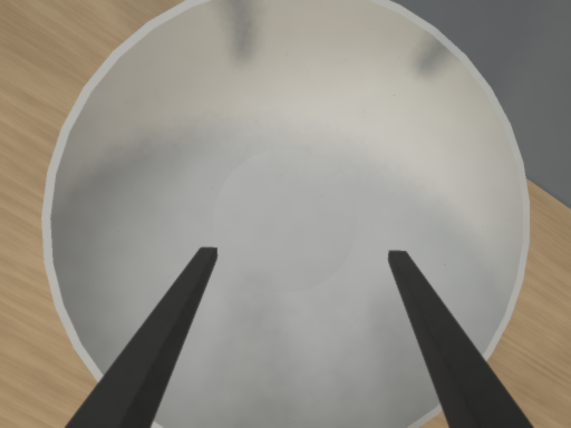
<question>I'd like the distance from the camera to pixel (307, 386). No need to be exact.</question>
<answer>18 centimetres</answer>
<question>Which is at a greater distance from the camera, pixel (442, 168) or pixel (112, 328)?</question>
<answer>Pixel (442, 168)</answer>
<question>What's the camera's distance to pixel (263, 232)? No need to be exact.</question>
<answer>20 centimetres</answer>
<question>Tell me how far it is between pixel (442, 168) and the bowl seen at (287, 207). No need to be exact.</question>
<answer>8 centimetres</answer>
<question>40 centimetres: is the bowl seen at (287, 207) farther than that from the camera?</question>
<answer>No</answer>
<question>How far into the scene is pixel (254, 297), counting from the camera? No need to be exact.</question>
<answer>20 centimetres</answer>
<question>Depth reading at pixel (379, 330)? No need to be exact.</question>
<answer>19 centimetres</answer>
